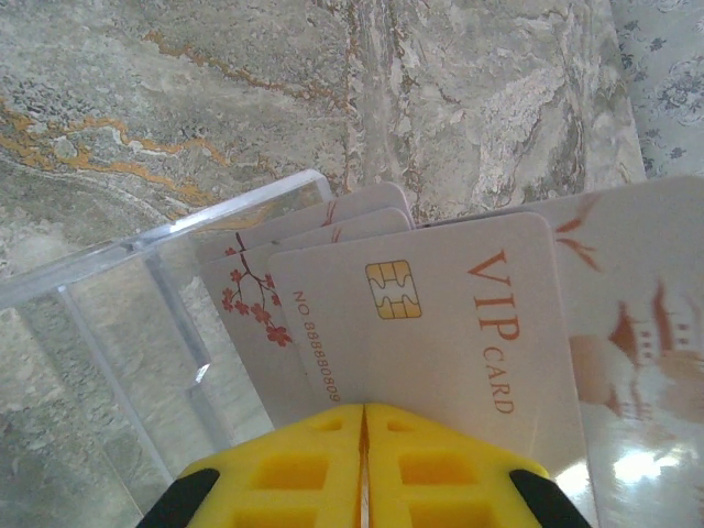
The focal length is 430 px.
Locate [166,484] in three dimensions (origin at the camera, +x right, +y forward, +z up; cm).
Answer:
(-5.3, 12.0, -6.1)

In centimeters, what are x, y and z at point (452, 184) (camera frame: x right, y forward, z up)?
(4.8, 21.6, 4.0)

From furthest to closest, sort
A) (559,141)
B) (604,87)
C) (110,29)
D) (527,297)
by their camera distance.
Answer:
(604,87)
(559,141)
(110,29)
(527,297)

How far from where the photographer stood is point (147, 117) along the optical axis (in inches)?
4.86

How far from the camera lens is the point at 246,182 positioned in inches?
5.62

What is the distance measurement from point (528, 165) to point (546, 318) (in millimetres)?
230

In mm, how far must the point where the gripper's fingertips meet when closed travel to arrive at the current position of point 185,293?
68

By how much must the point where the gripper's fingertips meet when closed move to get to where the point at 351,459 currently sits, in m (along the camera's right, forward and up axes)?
(-0.002, -0.027, 0.005)

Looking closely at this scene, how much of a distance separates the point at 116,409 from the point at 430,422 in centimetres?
8.5

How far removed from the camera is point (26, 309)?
0.102m

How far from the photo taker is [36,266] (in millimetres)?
104

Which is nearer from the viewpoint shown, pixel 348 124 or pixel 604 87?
pixel 348 124

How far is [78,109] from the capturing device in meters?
0.112

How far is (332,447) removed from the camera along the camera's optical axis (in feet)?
0.229

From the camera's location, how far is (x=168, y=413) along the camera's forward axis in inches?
4.78

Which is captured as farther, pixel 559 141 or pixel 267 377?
pixel 559 141

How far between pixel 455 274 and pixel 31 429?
105 mm

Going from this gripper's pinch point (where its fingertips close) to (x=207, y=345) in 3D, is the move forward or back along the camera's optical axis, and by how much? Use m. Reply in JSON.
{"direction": "forward", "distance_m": 0.037}

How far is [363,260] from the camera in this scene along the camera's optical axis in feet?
0.242

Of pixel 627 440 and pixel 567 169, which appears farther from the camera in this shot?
pixel 567 169

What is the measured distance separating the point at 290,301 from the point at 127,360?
0.200 feet

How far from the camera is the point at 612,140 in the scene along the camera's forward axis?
1.213ft

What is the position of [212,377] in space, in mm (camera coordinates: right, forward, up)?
(-44, 131, -34)

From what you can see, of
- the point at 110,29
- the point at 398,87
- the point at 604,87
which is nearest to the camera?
the point at 110,29

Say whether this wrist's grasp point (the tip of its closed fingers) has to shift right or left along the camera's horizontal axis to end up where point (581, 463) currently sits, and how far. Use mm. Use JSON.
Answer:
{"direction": "right", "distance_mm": 36}

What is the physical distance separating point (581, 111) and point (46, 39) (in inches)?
13.42
